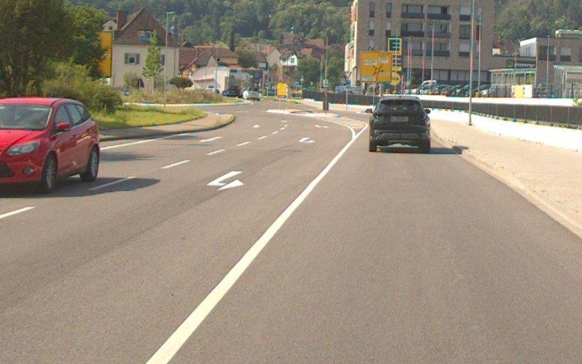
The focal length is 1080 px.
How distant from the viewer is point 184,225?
13.8m

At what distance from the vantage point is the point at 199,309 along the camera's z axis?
8.23 m

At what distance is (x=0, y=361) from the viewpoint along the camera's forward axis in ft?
22.0

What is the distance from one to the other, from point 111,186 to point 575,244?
1023cm

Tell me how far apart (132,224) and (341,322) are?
646 cm

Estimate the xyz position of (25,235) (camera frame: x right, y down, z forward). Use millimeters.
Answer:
(-2981, 561, 12689)

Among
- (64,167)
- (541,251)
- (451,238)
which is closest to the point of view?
(541,251)

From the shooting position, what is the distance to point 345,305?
8382 mm

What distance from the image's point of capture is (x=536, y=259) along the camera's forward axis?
35.5 ft

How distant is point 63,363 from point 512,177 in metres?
15.5

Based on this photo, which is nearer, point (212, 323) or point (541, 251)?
point (212, 323)

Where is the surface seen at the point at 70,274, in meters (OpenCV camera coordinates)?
(-1.92, 0.76, 9.85)

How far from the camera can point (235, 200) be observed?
56.6 feet

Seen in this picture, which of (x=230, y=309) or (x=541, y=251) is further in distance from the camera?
(x=541, y=251)

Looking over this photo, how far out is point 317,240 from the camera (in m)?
12.1

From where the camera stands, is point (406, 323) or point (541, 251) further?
point (541, 251)

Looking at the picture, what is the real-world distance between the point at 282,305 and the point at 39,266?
2955 mm

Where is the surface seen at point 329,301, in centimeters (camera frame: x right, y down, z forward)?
(31, 89, 856)

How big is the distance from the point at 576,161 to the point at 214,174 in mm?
9683

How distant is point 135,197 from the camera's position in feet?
58.0

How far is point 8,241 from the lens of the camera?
1227 centimetres

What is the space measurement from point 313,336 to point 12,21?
3746 centimetres

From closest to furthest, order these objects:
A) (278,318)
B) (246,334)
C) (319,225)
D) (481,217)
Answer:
1. (246,334)
2. (278,318)
3. (319,225)
4. (481,217)
